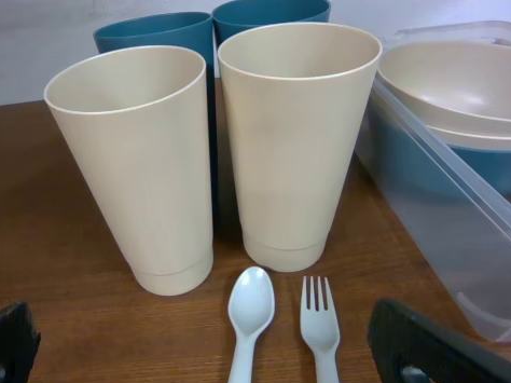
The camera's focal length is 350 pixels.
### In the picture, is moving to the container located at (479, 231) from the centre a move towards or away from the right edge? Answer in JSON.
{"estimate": "towards"}

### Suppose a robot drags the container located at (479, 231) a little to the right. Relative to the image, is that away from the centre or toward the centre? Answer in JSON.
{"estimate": "away from the centre"}

